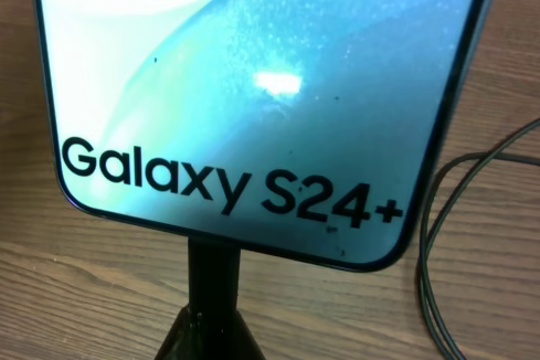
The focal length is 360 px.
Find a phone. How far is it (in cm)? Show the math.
Position in the image: (251, 109)
Edges: (52, 134), (443, 134)
Apparent span = 443 - 52 = 391 px
Physical span ~ 7.2 cm
Distance = focal length * physical span / apparent span = 360 * 7.2 / 391 = 6.6 cm
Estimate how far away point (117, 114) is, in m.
0.068
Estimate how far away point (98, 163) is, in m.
0.073
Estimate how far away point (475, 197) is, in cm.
27.6
